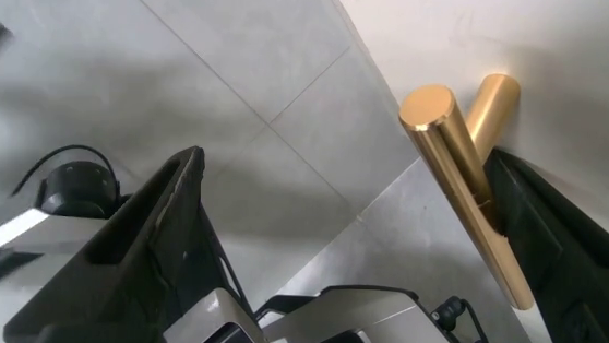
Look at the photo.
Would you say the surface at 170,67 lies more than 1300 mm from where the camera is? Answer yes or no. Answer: No.
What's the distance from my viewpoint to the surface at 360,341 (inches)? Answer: 29.6 in.
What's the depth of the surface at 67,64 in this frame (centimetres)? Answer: 67.4 cm or so.
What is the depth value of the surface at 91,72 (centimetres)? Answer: Close to 69.4 cm.
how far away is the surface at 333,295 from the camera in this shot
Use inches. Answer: The depth is 32.7 in.
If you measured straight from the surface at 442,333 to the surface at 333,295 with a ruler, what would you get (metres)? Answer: Estimated: 0.248 m.
